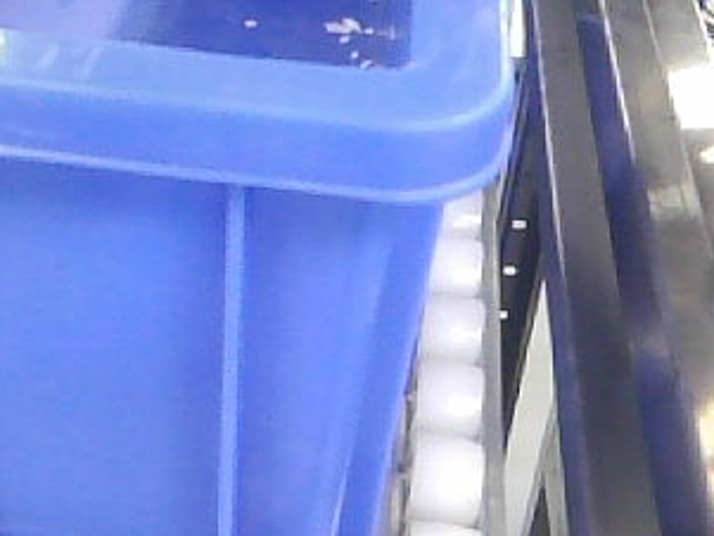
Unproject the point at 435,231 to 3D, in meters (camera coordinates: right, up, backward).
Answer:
(0.014, 0.007, -0.215)

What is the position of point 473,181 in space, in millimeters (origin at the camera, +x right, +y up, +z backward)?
(18, 14, -190)

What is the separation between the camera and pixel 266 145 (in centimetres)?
18.3

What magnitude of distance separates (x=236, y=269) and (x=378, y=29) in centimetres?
39.2

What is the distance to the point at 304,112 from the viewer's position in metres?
0.181

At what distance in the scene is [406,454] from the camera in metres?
0.386

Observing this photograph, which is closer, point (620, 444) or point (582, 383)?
point (620, 444)

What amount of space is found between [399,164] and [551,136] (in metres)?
0.392

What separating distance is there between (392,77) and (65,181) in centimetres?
6.0

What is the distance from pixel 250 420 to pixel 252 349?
0.067 feet

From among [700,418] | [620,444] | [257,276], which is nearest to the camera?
[257,276]

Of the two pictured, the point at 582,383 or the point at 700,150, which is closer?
the point at 582,383

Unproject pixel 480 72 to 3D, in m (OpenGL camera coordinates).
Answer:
(0.019, 0.032, -0.195)

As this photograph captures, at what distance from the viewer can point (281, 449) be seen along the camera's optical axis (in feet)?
0.808

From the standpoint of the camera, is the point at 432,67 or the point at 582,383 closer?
the point at 432,67

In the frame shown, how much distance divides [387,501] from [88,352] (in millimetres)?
154

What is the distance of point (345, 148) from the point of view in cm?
18.3

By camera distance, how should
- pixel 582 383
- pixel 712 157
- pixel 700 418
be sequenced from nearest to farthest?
pixel 700 418, pixel 582 383, pixel 712 157

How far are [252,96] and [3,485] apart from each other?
0.125 metres

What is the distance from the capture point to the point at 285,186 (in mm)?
186

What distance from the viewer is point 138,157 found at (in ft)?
0.604

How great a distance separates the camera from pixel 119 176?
0.664 ft

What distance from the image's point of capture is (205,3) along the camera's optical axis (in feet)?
1.947
